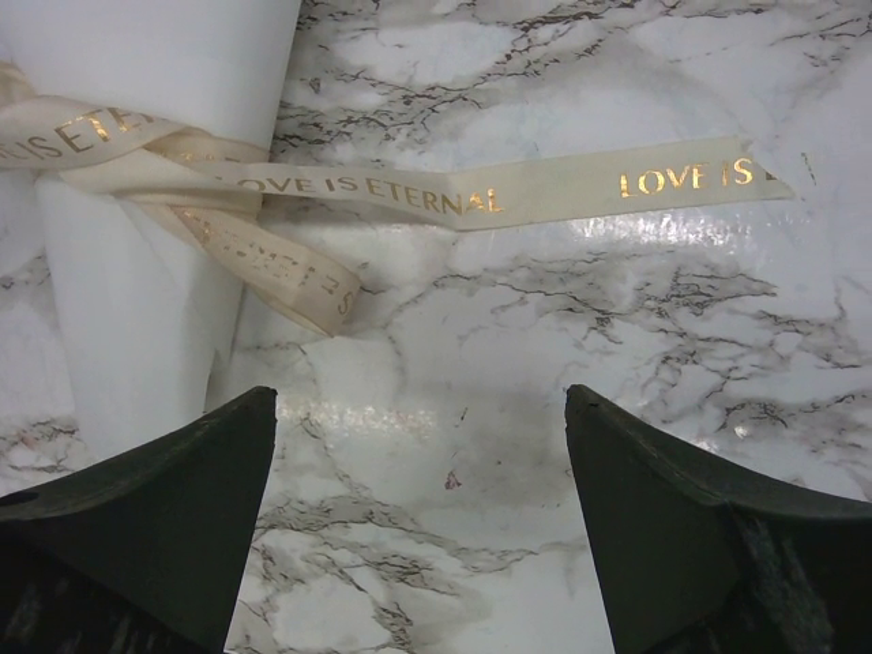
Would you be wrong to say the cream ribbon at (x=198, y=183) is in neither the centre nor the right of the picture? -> no
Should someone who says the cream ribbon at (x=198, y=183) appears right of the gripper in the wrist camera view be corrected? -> yes
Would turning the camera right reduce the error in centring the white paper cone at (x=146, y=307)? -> no
